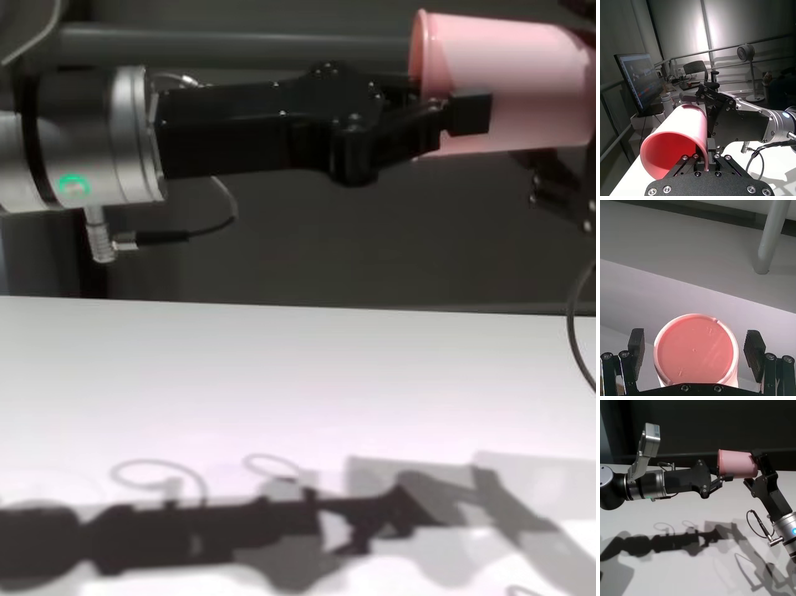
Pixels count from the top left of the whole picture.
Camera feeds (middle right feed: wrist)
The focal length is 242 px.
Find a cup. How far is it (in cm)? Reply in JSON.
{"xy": [694, 353], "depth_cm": 14.7}
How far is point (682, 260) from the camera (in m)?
0.82
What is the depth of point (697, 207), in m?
1.03
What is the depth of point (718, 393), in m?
0.11
